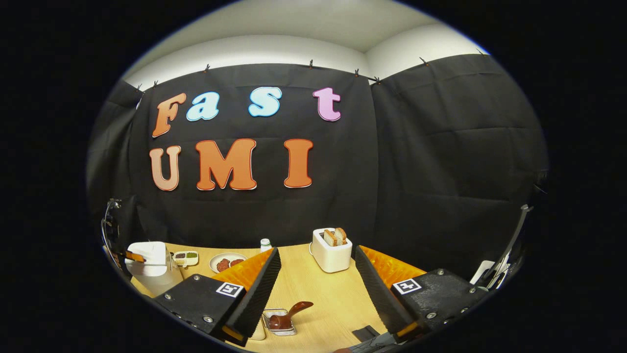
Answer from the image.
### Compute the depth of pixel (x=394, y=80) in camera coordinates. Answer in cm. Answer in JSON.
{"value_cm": 76.6}

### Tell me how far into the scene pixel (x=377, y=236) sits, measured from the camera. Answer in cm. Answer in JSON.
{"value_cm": 93.6}

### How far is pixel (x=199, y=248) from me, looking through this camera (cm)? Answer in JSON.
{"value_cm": 65.2}

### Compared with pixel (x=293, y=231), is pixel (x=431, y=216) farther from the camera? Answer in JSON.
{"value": false}

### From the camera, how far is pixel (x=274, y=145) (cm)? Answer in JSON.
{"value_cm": 80.7}

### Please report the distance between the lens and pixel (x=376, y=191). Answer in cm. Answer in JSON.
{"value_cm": 99.9}

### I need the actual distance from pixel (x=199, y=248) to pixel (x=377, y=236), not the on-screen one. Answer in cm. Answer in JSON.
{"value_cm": 113.5}

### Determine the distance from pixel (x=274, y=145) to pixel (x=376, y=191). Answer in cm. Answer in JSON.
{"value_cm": 72.7}

